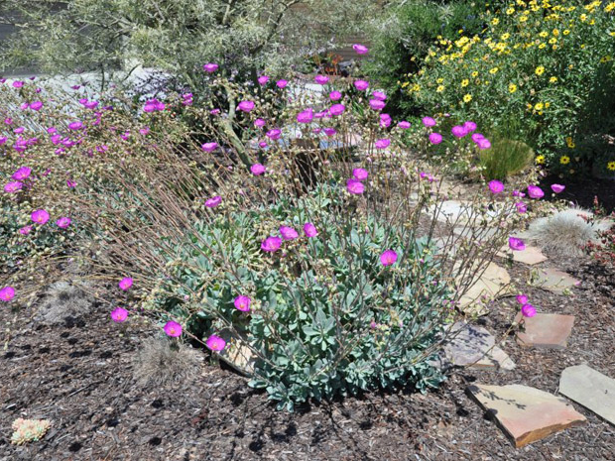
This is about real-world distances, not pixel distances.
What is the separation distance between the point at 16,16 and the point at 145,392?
7.26 metres

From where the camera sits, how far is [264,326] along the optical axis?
7.81 ft

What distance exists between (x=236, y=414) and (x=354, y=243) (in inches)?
39.1

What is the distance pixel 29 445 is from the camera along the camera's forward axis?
7.69 feet

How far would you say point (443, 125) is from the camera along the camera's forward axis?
596 cm

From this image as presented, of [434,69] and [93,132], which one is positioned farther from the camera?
[434,69]

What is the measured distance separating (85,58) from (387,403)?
459cm

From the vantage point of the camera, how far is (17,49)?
572 cm

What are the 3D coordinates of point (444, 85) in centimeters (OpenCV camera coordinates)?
(155, -163, 589)

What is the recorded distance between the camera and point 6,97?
4651 millimetres

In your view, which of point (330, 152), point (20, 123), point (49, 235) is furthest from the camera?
point (20, 123)

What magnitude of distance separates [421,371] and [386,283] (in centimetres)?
47

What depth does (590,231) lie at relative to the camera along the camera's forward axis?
13.0 feet

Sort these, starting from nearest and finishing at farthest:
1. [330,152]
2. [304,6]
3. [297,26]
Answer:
1. [330,152]
2. [297,26]
3. [304,6]

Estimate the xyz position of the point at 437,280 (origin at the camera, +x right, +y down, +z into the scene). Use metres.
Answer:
(0.63, 0.24, 2.53)

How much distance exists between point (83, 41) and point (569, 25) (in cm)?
499

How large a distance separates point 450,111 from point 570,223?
2.23 m

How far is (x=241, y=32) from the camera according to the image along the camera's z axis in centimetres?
460

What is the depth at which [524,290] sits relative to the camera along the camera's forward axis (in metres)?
3.44

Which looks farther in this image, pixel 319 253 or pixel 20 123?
pixel 20 123

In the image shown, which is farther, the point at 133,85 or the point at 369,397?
the point at 133,85

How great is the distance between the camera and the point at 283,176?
2.52 meters

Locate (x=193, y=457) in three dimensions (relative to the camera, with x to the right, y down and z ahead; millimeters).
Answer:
(-478, 956, 2205)
